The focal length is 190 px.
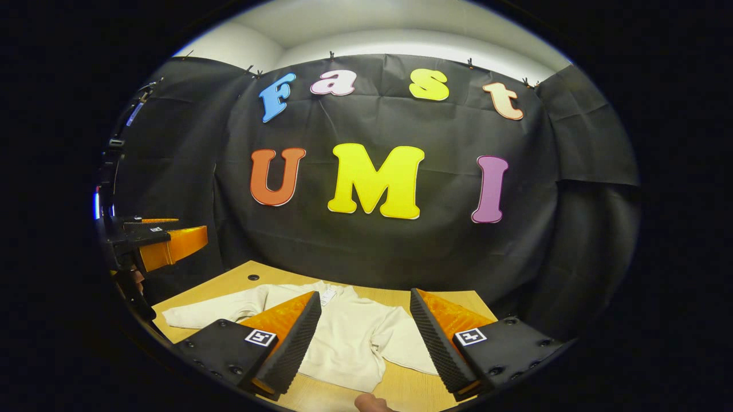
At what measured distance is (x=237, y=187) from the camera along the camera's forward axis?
31.32 inches

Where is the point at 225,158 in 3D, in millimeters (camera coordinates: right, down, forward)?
(-823, -342, 776)

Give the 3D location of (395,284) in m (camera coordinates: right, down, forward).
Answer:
(0.128, 0.379, 0.772)

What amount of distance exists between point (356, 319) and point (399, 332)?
0.150 m

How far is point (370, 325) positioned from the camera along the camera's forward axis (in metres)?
0.479

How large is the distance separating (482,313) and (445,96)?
1.110 meters

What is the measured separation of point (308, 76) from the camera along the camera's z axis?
2.231 feet

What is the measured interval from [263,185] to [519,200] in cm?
122.5

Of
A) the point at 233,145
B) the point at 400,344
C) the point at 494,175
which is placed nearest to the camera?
the point at 400,344

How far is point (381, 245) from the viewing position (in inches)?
29.55

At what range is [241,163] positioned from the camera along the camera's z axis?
772 millimetres

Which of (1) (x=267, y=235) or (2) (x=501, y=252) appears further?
(1) (x=267, y=235)

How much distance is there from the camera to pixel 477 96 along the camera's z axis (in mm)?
640

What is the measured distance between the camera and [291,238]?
2.618ft

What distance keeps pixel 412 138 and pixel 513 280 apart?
960mm

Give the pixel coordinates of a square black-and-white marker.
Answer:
(260, 336)

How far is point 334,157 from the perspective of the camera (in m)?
0.727
